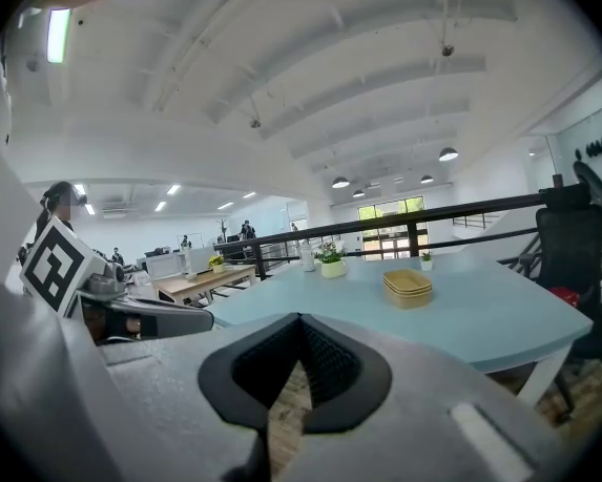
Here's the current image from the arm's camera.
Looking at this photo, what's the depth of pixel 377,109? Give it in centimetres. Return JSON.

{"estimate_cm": 287.1}

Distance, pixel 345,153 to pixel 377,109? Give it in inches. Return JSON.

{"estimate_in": 72.5}

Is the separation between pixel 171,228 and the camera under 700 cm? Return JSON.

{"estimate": true}

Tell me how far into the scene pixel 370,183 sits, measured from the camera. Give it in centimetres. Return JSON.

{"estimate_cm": 580.7}

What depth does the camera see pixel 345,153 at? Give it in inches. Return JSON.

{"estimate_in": 182.9}

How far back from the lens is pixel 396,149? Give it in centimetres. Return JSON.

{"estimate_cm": 401.9}

